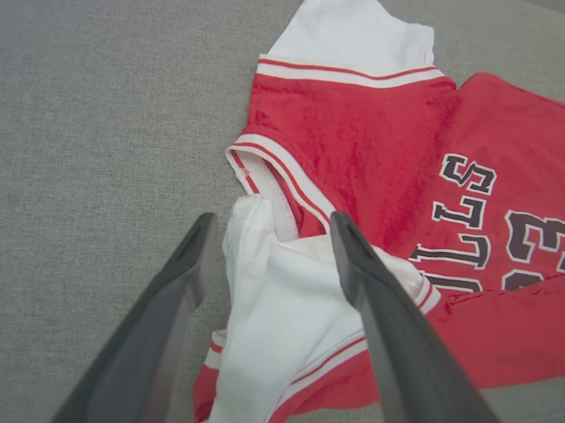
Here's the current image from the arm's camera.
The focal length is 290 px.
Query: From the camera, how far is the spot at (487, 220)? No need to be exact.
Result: 221 mm
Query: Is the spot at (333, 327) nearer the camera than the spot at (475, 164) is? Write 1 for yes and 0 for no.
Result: 1
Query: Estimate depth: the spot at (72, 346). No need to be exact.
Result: 151 mm
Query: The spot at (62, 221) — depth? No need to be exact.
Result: 163 mm
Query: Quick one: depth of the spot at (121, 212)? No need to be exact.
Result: 172 mm
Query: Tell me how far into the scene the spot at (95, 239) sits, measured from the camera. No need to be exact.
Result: 165 mm
